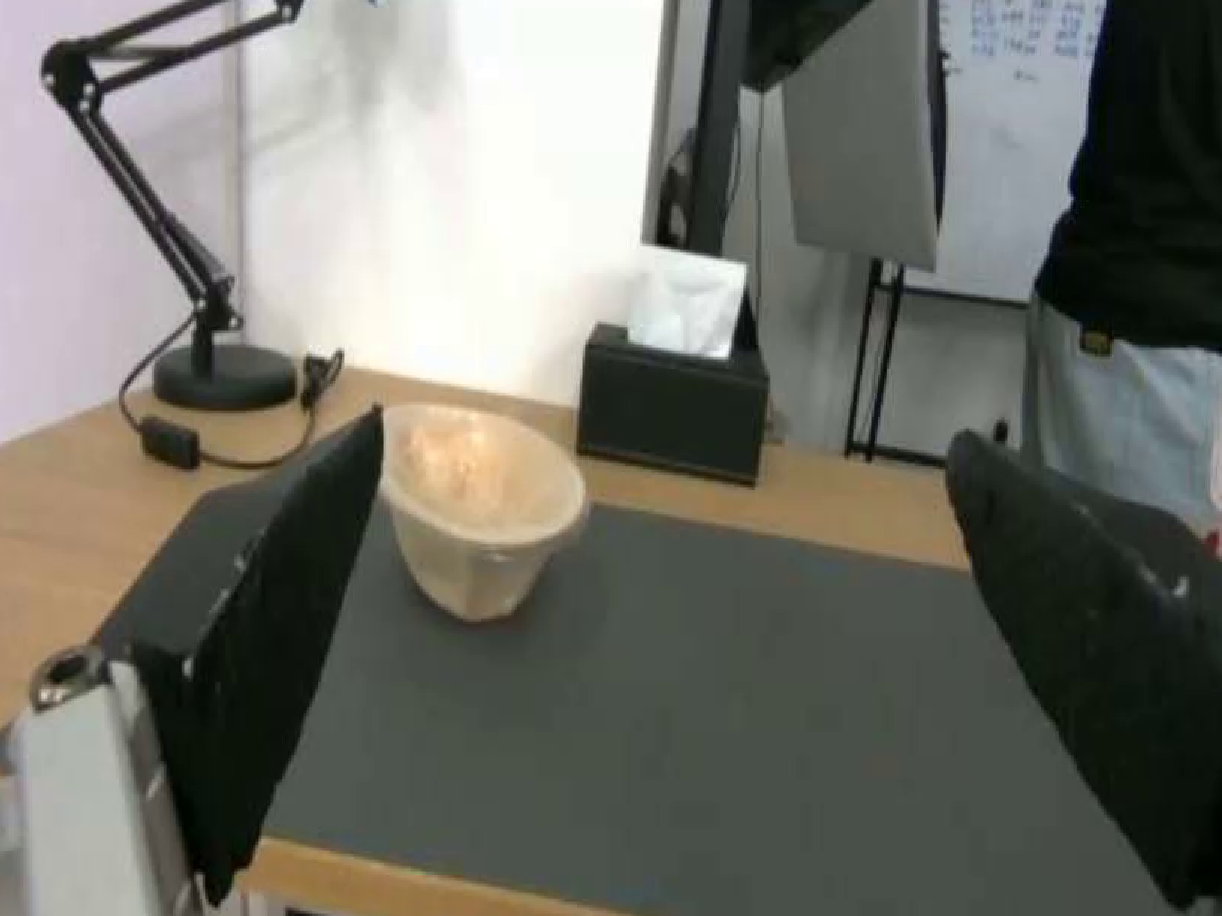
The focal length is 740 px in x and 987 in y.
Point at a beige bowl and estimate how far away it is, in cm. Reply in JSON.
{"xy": [484, 493], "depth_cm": 58.9}
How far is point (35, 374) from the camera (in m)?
1.019
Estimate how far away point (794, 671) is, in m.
0.493
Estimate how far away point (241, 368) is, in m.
0.816
